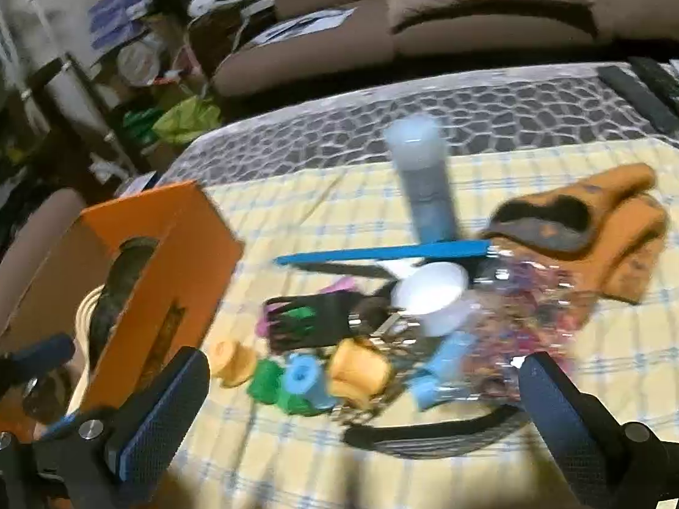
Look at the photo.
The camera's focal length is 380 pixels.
is the cardboard box @ column 181, row 286 left or right of the bottle in this picture?
=> left
quick one: in the image, would the bottle go down or up to get to the cardboard box @ column 181, row 286?
=> down
Can you tell me if the bottle is narrow enough for a gripper that opens to 0.012 m?
=> no
